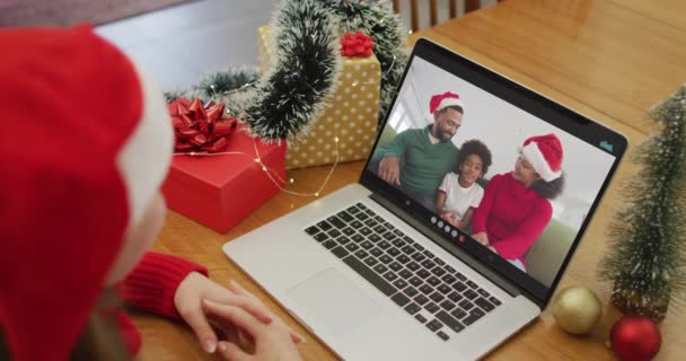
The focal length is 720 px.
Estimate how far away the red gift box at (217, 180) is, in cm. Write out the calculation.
Endpoints: (173, 157), (276, 194)
Real size ≈ 14.9 cm
Apparent size = √((276 - 173)² + (194 - 157)²) = 109 px
Distance from the camera = focal length × real size / apparent size = 720 × 14.9 / 109 = 98.4 cm
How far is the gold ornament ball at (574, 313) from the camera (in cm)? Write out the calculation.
Endpoints: (553, 310), (602, 310)
Real size ≈ 5.7 cm
Apparent size = 602 - 553 = 49 px
Distance from the camera = focal length × real size / apparent size = 720 × 5.7 / 49 = 83.8 cm
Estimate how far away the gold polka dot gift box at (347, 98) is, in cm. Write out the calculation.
Endpoints: (261, 27), (366, 157)
Real size ≈ 25.2 cm
Apparent size = √((366 - 261)² + (157 - 27)²) = 167 px
Distance from the camera = focal length × real size / apparent size = 720 × 25.2 / 167 = 108.6 cm
